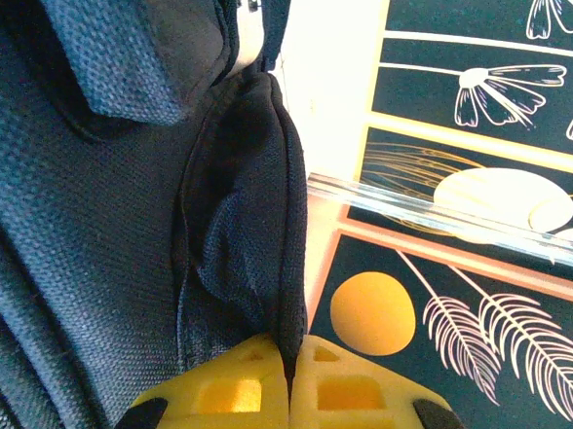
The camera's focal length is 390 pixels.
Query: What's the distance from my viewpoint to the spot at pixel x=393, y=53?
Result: Close to 56.5 centimetres.
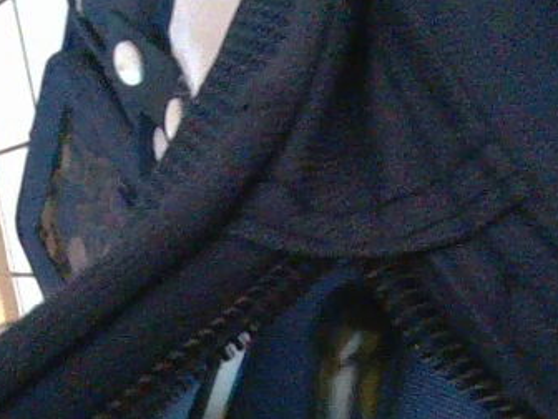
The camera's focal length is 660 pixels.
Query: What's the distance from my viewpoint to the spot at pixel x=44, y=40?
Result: Close to 45.4 centimetres.
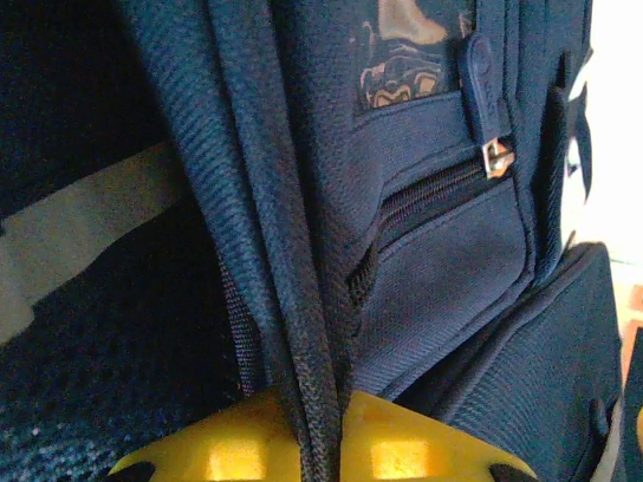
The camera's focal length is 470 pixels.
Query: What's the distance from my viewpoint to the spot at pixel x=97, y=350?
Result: Close to 9.0 centimetres.
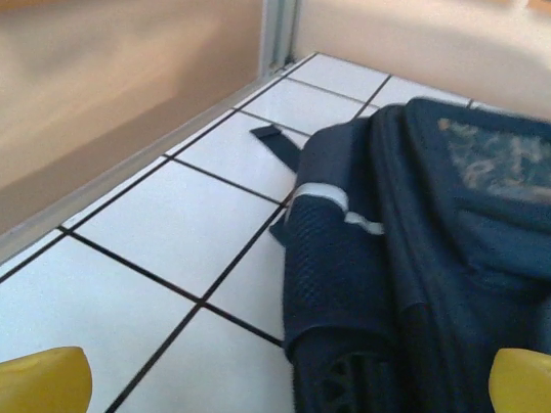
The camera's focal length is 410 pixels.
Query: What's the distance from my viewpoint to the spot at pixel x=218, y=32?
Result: Close to 43.9 centimetres.
